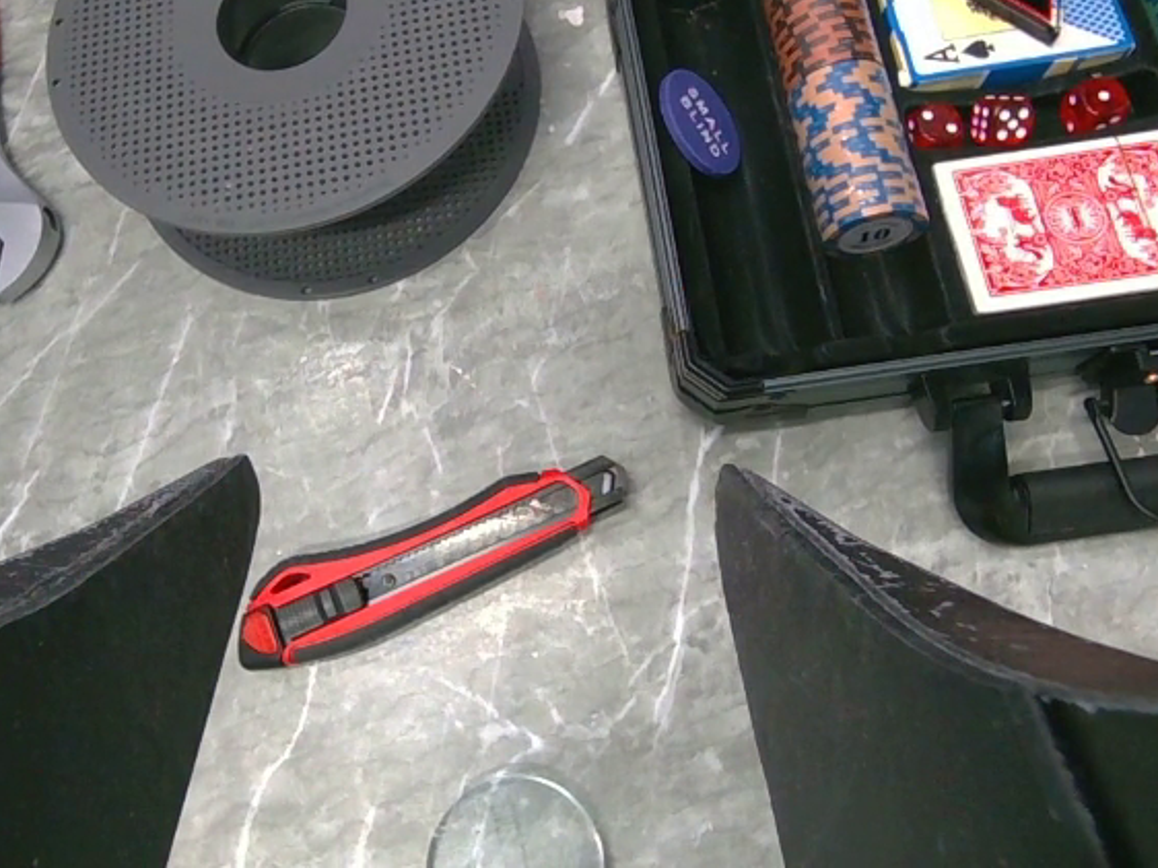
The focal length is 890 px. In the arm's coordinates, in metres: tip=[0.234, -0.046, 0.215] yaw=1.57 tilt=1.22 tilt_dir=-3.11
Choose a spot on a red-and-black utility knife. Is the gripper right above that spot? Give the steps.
Red-and-black utility knife: pixel (336, 598)
Where the gripper would land: (552, 599)
Gap right in the picture ≈ -0.081 m
Gap up in the picture ≈ -0.002 m
Picture right, in the arm's axes = (cos(yaw), sin(yaw)) = (cos(1.57), sin(1.57)) = (0.001, 1.000)
Picture up, in the arm's axes = (-sin(yaw), cos(yaw)) = (-1.000, 0.001)
Move = gap right × picture right + gap up × picture up = -0.081 × (0.001, 1.000) + (-0.002) × (-1.000, 0.001) = (0.002, -0.081) m
Target = tip + move = (0.234, -0.046) + (0.002, -0.081) = (0.236, -0.127) m
Distance to move = √(0.002² + (-0.081)²) = 0.081 m
Lined up (within 0.02 m)? 0.081 ≥ 0.02, so no
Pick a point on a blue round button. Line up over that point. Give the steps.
Blue round button: pixel (693, 110)
Where the gripper would land: (552, 599)
Gap right in the picture ≈ 0.059 m
Gap up in the picture ≈ 0.189 m
Picture right, in the arm's axes = (cos(yaw), sin(yaw)) = (cos(1.57), sin(1.57)) = (0.001, 1.000)
Picture up, in the arm's axes = (-sin(yaw), cos(yaw)) = (-1.000, 0.001)
Move = gap right × picture right + gap up × picture up = 0.059 × (0.001, 1.000) + 0.189 × (-1.000, 0.001) = (-0.189, 0.059) m
Target = tip + move = (0.234, -0.046) + (-0.189, 0.059) = (0.045, 0.013) m
Distance to move = √((-0.189)² + 0.059²) = 0.198 m
Lined up before moving (within 0.02 m)? 0.198 ≥ 0.02, so no
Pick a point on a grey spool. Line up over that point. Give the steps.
Grey spool: pixel (287, 27)
Where the gripper would land: (552, 599)
Gap right in the picture ≈ -0.113 m
Gap up in the picture ≈ 0.236 m
Picture right, in the arm's axes = (cos(yaw), sin(yaw)) = (cos(1.57), sin(1.57)) = (0.001, 1.000)
Picture up, in the arm's axes = (-sin(yaw), cos(yaw)) = (-1.000, 0.001)
Move = gap right × picture right + gap up × picture up = -0.113 × (0.001, 1.000) + 0.236 × (-1.000, 0.001) = (-0.236, -0.113) m
Target = tip + move = (0.234, -0.046) + (-0.236, -0.113) = (-0.002, -0.159) m
Distance to move = √((-0.236)² + (-0.113)²) = 0.262 m
Lined up before moving (within 0.02 m)? 0.262 ≥ 0.02, so no
